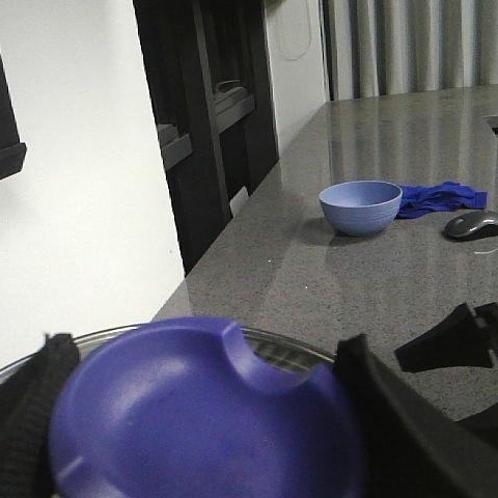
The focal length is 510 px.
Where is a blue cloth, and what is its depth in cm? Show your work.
Pixel: (442, 196)
Opposite edges: (440, 184), (442, 211)
Apparent size = √((442 − 440)² + (211 − 184)²) = 27 px
True size ≈ 5.5 cm
Distance from the camera = focal length × true size ÷ apparent size = 510 × 5.5 ÷ 27 = 103.9 cm
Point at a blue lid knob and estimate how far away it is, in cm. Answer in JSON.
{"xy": [206, 416], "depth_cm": 9.2}
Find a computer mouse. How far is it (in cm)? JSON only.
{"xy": [475, 222], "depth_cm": 84.4}
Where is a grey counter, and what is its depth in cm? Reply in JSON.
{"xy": [375, 281], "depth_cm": 76.8}
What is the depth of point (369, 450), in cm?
8.5
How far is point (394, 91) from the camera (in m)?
2.312
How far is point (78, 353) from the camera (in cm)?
10.7
